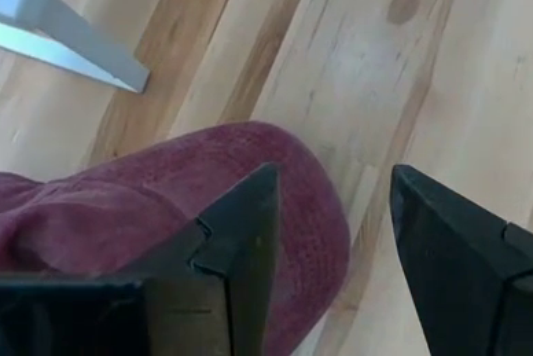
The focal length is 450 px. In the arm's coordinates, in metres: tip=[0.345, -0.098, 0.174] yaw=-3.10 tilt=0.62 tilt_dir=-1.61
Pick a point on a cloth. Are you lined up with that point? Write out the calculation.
Cloth: at (77, 224)
Spot straight below the gripper: (302, 217)
Error right in the picture: about -0.104 m
Error up in the picture: about -0.006 m
Picture right, in the arm's axes = (cos(yaw), sin(yaw)) = (cos(-3.10), sin(-3.10)) = (-0.999, -0.042)
Picture up, in the arm's axes = (-sin(yaw), cos(yaw)) = (0.042, -0.999)
Move = error right * picture right + error up * picture up = -0.104 * (-0.999, -0.042) + (-0.006) * (0.042, -0.999) = (0.104, 0.010) m
Target = tip + move = (0.345, -0.098) + (0.104, 0.010) = (0.449, -0.088) m
Length of the move = sqrt(0.104^2 + 0.010^2) = 0.104 m
Lined up (within 0.02 m)? 0.104 >= 0.02, so no
